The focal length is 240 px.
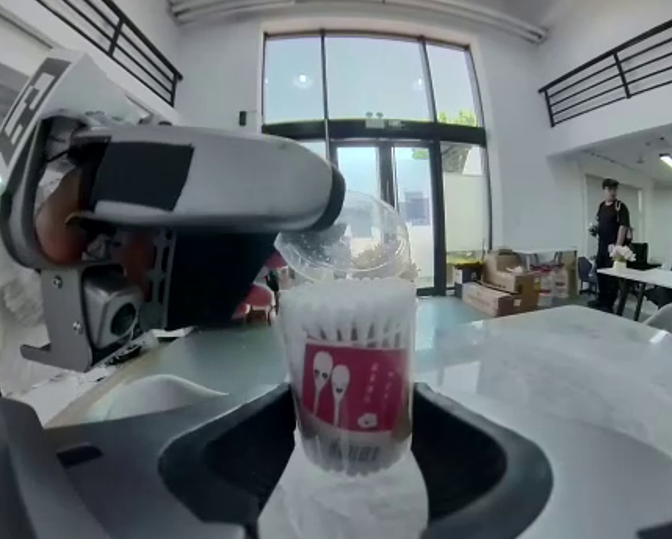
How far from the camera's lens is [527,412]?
0.302m

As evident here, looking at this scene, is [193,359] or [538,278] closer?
[193,359]

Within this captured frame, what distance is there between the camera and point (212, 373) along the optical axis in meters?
1.848

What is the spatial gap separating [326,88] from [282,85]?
2.099 feet

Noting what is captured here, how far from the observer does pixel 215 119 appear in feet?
8.925

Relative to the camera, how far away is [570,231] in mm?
3030

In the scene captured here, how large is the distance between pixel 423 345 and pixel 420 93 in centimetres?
393.2

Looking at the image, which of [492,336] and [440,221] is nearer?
[492,336]

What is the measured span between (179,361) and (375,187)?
317.2 centimetres

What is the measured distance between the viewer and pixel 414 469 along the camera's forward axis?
0.851ft

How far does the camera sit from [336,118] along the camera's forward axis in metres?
3.019

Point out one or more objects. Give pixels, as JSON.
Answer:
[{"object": "cotton swab container", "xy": [354, 387]}]

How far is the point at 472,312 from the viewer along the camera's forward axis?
262.2 cm

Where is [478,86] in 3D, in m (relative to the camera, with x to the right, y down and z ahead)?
(2.328, -3.093, 2.975)

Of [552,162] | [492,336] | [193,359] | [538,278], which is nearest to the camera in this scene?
[492,336]

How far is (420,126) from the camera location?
3.033 meters

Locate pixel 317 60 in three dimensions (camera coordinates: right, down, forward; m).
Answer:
(-0.337, -3.127, 2.878)

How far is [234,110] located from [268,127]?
1.710ft
